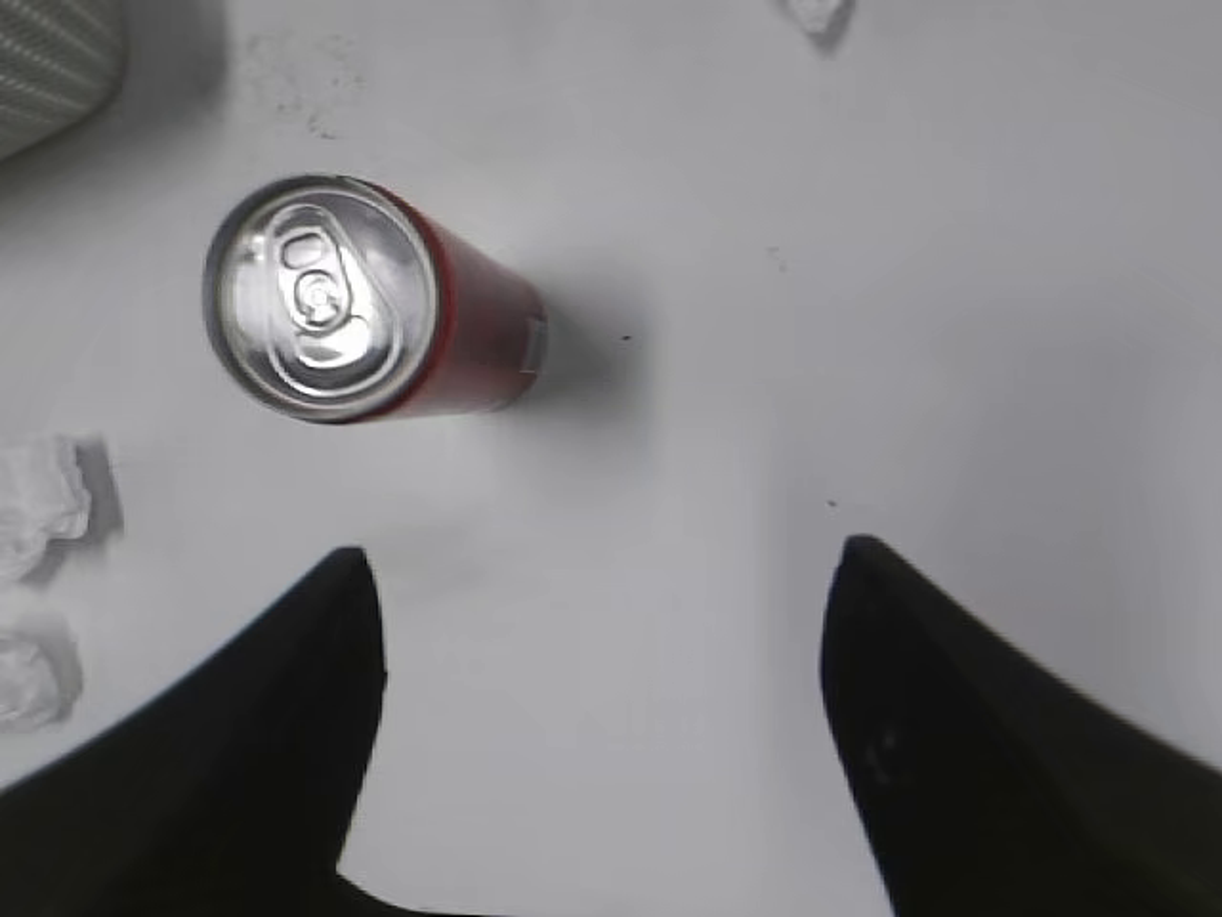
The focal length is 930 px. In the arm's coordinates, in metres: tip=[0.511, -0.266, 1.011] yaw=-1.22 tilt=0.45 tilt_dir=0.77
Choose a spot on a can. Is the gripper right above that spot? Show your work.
Can: pixel (350, 310)
Going straight down, the gripper lands at: (712, 483)
Offset right in the picture ~ -0.069 m
Offset up in the picture ~ 0.049 m
Picture right, in the arm's axes = (cos(yaw), sin(yaw)) = (cos(-1.22), sin(-1.22)) = (0.344, -0.939)
Picture up, in the arm's axes = (-sin(yaw), cos(yaw)) = (0.939, 0.344)
Move = offset right * picture right + offset up * picture up = -0.069 * (0.344, -0.939) + 0.049 * (0.939, 0.344) = (0.022, 0.082) m
New position = tip + move = (0.511, -0.266) + (0.022, 0.082) = (0.533, -0.184) m
Length of the move = sqrt(0.022**2 + 0.082**2) = 0.085 m
Lined up (within 0.02 m)? 0.085 >= 0.02, so no
